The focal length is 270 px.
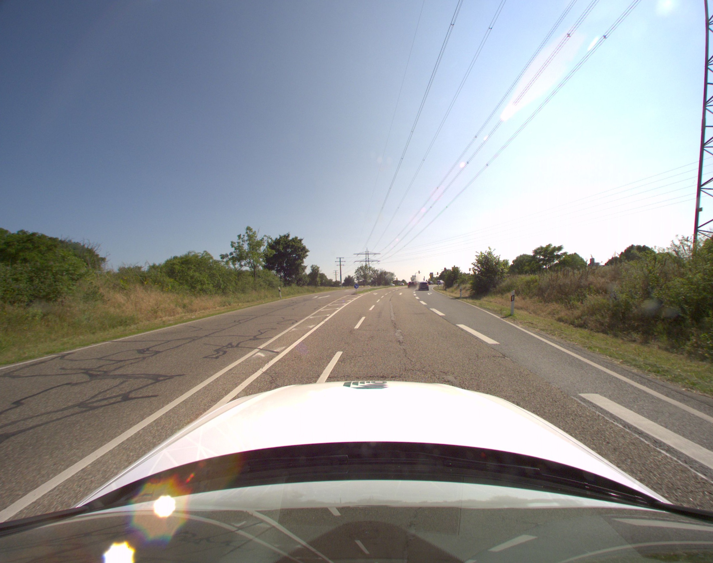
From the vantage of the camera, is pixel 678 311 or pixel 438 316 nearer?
pixel 678 311

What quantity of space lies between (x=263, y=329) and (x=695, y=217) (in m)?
27.5

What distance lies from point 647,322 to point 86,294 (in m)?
20.1

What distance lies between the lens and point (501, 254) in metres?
25.9

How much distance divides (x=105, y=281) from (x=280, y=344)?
12.3 meters

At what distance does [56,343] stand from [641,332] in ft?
54.0

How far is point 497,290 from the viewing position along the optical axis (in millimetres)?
23436

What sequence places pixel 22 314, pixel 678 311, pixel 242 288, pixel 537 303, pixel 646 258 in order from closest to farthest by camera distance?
1. pixel 678 311
2. pixel 22 314
3. pixel 646 258
4. pixel 537 303
5. pixel 242 288

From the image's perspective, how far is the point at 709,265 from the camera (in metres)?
7.03

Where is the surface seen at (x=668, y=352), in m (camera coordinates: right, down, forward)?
(6.45, 1.51, 5.60)

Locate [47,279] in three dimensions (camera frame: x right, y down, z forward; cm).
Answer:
(-1143, -2, 971)

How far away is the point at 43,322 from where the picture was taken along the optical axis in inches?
339

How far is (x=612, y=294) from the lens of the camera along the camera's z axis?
29.3ft

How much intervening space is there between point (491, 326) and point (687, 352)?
4.15 meters

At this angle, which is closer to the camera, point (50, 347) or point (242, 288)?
point (50, 347)

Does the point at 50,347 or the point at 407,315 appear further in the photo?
the point at 407,315

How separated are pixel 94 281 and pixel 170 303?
10.5ft

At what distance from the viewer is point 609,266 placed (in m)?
12.9

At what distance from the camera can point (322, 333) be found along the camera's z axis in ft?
26.2

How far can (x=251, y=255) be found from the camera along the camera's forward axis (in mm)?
28924

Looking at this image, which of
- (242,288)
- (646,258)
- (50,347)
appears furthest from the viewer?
(242,288)

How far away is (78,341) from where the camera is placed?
7.99m

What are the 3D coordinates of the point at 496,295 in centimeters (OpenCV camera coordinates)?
(1108, 128, 2187)
